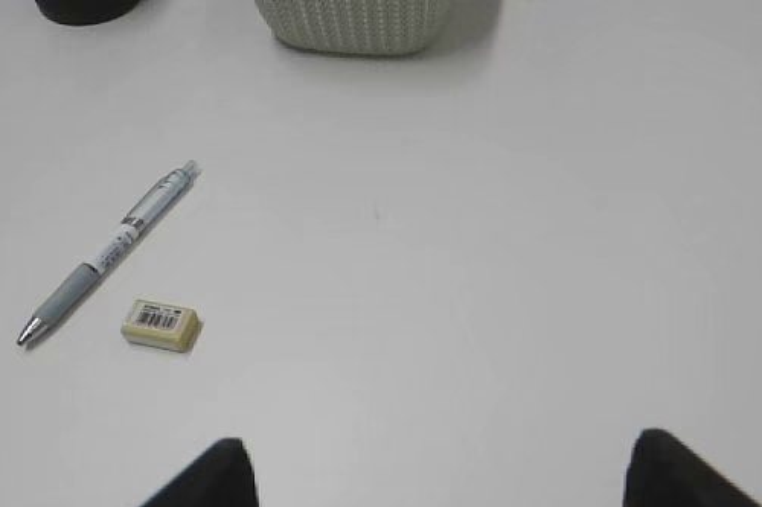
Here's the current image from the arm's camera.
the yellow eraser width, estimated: 21 mm
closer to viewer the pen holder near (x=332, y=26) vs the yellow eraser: the yellow eraser
